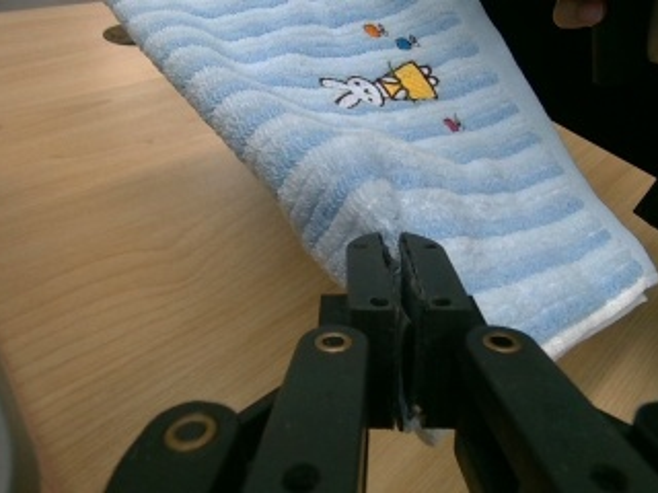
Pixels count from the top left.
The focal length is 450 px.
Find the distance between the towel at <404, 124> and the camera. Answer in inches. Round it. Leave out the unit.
7
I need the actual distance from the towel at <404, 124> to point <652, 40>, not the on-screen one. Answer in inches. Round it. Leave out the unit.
5
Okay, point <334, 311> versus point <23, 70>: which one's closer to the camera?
point <334, 311>
